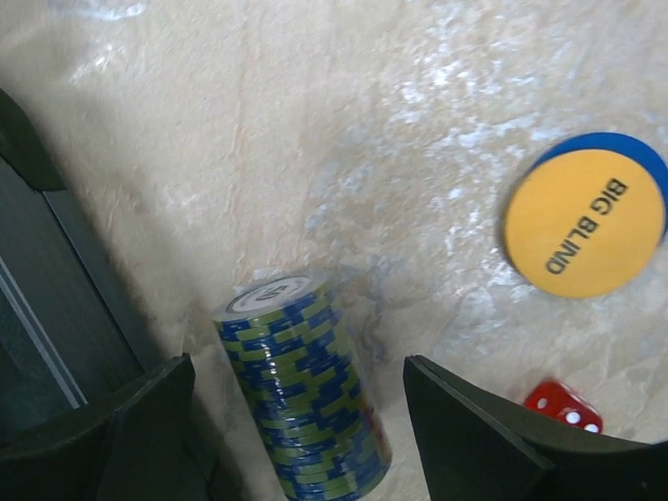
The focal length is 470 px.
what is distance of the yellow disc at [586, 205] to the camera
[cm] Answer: 14.6 centimetres
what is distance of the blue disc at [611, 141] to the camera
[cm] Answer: 14.5 centimetres
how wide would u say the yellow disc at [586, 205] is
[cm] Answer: 4.8 centimetres
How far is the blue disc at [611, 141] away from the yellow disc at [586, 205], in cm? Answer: 2.2 centimetres
